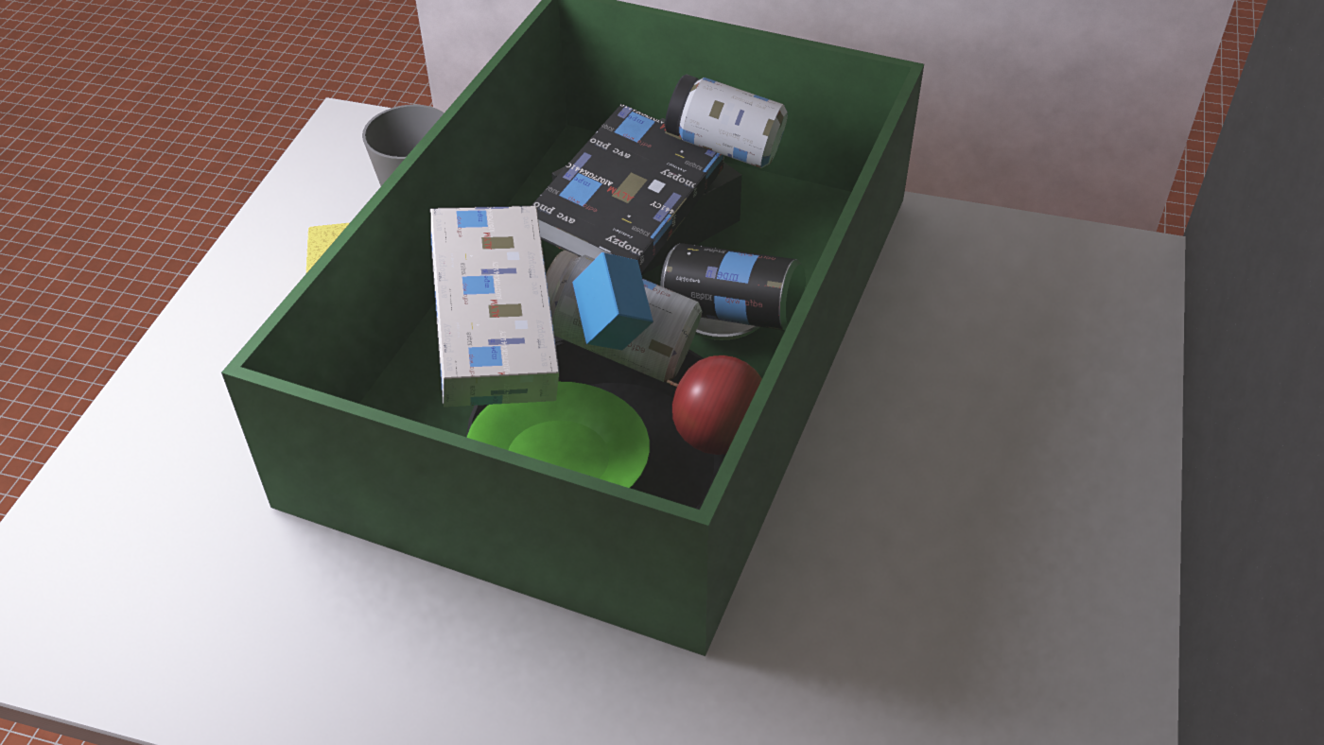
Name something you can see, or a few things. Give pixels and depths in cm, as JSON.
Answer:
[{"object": "box", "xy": [493, 306], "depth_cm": 107.9}, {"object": "block", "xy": [612, 302], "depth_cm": 107.0}]

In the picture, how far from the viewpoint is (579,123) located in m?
1.51

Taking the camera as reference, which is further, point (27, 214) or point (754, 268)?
point (27, 214)

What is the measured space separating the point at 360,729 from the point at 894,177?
71.8 cm

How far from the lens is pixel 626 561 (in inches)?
38.98

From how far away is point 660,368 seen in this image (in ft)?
3.76

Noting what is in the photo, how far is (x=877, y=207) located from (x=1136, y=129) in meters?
0.55

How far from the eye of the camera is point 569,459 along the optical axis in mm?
1111

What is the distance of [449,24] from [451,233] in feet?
2.53

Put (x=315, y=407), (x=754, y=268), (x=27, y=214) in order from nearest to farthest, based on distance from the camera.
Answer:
(x=315, y=407), (x=754, y=268), (x=27, y=214)

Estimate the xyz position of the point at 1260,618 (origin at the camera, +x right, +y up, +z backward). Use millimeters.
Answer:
(376, -155, -839)

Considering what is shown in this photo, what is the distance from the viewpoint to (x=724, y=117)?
4.130ft

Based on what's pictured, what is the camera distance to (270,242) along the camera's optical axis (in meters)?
1.39

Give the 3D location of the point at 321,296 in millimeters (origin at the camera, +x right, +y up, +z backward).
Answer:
(-285, 64, -1113)

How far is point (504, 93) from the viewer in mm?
1340

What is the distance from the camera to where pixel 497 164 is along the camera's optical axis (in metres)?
1.37

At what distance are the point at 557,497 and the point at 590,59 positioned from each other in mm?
638

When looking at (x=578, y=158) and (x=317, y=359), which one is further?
(x=578, y=158)
